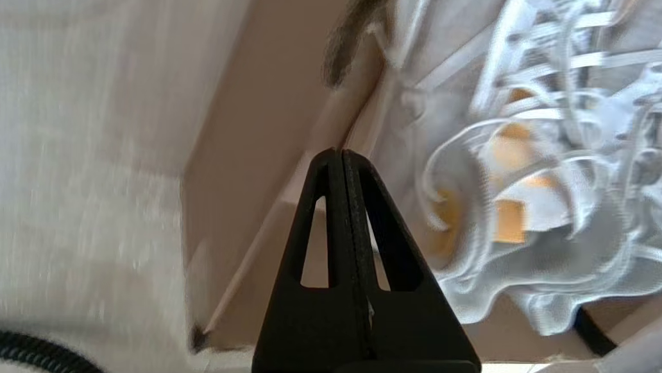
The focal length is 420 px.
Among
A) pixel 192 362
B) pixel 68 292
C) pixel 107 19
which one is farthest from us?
pixel 192 362

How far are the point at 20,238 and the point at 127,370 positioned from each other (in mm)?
193

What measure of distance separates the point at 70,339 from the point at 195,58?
0.273m

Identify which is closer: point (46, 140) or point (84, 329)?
point (46, 140)

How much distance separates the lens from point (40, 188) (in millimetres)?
253

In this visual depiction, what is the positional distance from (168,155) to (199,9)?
96 millimetres

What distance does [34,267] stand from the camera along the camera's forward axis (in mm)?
288

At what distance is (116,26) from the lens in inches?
8.39

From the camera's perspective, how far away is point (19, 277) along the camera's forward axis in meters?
0.289

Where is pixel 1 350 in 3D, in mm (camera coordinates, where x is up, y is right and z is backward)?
(-124, -248, -298)

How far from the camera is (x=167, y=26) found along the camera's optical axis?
22.2cm

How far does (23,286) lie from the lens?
0.964 ft

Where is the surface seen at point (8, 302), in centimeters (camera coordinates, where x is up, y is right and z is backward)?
(-8.7, -24.3, -29.8)

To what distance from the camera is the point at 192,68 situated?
23.9 centimetres

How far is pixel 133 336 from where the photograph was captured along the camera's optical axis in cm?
36.8

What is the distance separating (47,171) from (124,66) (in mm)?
87

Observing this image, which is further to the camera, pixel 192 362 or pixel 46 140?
pixel 192 362

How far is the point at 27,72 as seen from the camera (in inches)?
8.31

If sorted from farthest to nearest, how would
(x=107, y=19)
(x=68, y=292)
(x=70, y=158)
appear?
1. (x=68, y=292)
2. (x=70, y=158)
3. (x=107, y=19)

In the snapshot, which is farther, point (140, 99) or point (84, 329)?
point (84, 329)

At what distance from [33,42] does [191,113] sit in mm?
88

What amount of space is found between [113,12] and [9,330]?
27.2cm

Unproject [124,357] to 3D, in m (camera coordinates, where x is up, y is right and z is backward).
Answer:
(-0.162, -0.195, -0.383)
